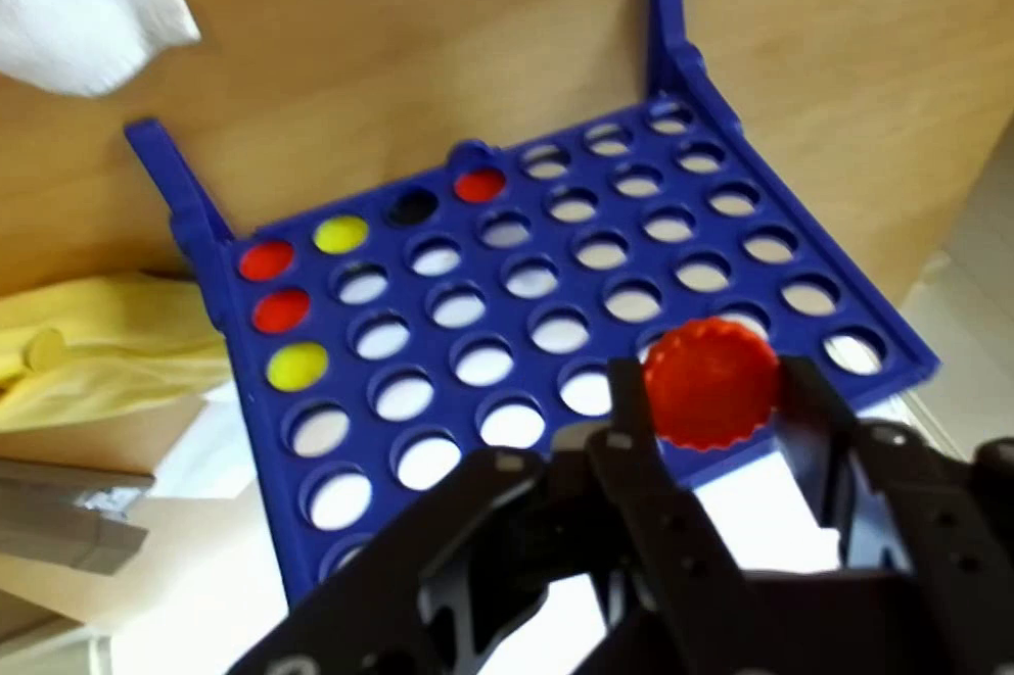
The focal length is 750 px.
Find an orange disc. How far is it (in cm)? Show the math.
Position in the image: (712, 365)
Edge pixels: (703, 320), (723, 448)
Apparent size = √((723 − 703)² + (448 − 320)²) = 130 px
Physical size ≈ 3.0 cm
Depth = focal length × physical size ÷ apparent size = 750 × 3.0 ÷ 130 = 17.3 cm
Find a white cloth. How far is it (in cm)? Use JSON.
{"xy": [63, 9], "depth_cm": 26.8}
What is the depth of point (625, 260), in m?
0.327
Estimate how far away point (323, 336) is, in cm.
31.3
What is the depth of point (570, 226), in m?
0.342
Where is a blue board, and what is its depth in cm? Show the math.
Position in the image: (417, 278)
Edge pixels: (231, 357), (771, 170)
Apparent size = √((771 − 231)² + (357 − 170)²) = 571 px
Physical size ≈ 24.8 cm
Depth = focal length × physical size ÷ apparent size = 750 × 24.8 ÷ 571 = 32.6 cm
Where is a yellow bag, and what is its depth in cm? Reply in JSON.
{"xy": [86, 349], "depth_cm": 37.2}
